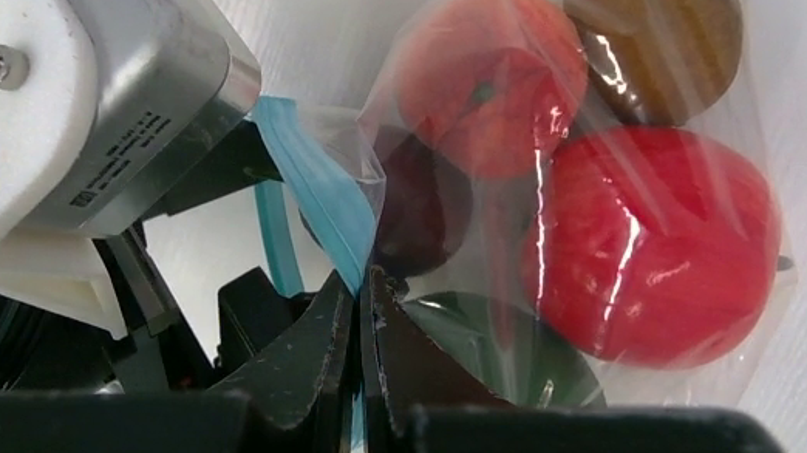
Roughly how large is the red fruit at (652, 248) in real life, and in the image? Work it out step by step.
Real size ~ 7.5 cm
Endpoints: (620, 360), (687, 133)
Size in the image = sqrt((687 - 620)**2 + (360 - 133)**2) = 237 px
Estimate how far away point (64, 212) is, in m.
0.092
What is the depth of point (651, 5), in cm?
19.8
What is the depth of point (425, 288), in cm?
21.4
